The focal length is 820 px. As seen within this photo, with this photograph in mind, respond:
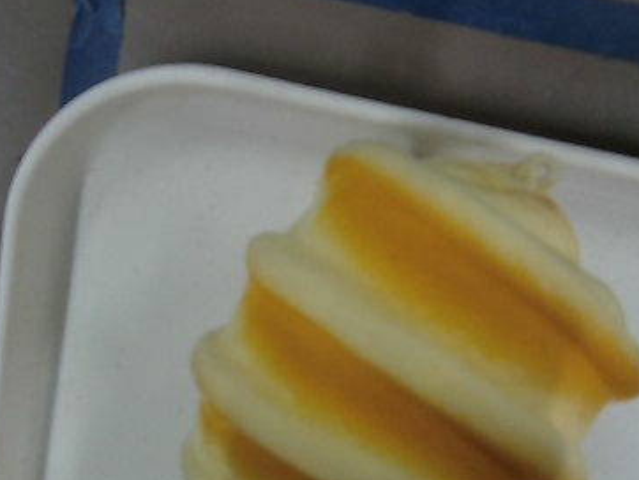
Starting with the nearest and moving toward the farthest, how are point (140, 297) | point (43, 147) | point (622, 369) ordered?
point (622, 369)
point (43, 147)
point (140, 297)

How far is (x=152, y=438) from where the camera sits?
176 millimetres

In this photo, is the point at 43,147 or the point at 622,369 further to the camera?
the point at 43,147

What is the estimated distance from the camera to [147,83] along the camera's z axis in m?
0.144

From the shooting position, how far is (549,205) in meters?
0.128

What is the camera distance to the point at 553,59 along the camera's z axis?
0.157 metres

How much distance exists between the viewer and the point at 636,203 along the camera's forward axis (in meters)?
0.164

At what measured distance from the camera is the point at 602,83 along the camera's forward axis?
159 mm

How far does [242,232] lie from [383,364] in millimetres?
61

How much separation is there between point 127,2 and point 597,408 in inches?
4.18

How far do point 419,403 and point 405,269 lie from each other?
0.018 meters

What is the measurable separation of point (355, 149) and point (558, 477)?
0.053 meters

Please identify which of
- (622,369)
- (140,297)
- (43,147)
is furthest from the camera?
(140,297)

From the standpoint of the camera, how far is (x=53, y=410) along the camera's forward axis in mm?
173

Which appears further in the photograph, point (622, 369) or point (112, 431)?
point (112, 431)

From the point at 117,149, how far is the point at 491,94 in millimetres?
72

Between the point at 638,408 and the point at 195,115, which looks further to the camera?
the point at 638,408

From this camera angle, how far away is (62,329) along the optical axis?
0.167 meters

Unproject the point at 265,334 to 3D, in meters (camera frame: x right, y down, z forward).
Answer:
(-0.007, 0.013, 0.113)

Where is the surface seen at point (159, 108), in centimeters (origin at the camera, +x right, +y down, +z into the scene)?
(-3.0, -2.5, 15.4)

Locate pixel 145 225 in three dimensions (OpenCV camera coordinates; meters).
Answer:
(-0.035, -0.003, 0.162)

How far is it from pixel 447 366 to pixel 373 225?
2.2 centimetres

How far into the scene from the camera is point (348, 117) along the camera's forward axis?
0.497ft
